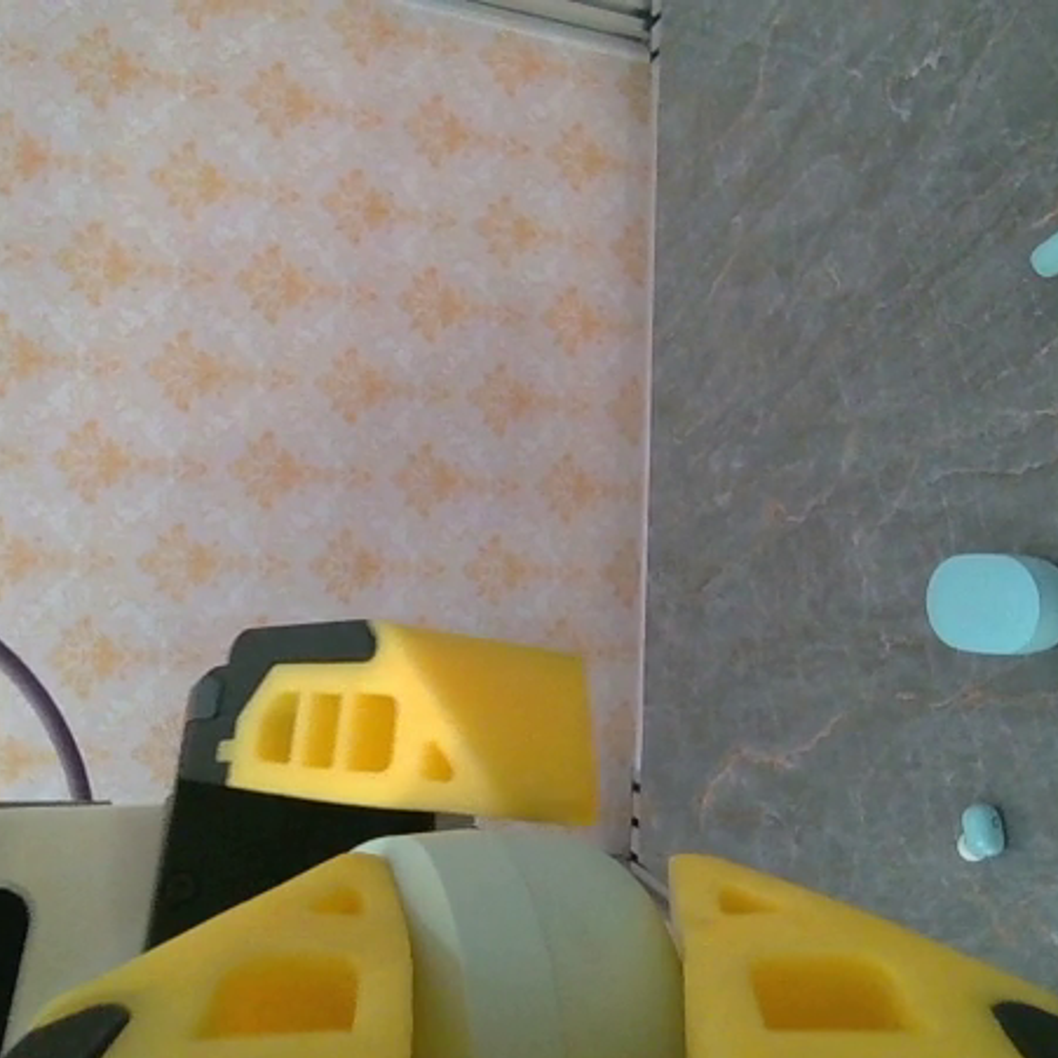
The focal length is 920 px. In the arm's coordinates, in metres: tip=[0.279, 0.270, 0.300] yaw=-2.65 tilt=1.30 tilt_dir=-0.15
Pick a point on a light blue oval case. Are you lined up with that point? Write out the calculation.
Light blue oval case: at (991, 604)
Where the gripper would land if lowered vertically: right of the image
Error right in the image: about -0.194 m
Error up in the image: about 0.060 m
Image right, in the arm's axes = (cos(yaw), sin(yaw)) = (cos(-2.65), sin(-2.65)) = (-0.882, -0.472)
Image up, in the arm's axes = (-sin(yaw), cos(yaw)) = (0.472, -0.882)
Move = error right * image right + error up * image up = -0.194 * (-0.882, -0.472) + 0.060 * (0.472, -0.882) = (0.199, 0.039) m
Target = tip + move = (0.279, 0.270) + (0.199, 0.039) = (0.478, 0.309) m
Length of the move = sqrt(0.199^2 + 0.039^2) = 0.203 m
Lined up (within 0.02 m)? 0.203 >= 0.02, so no
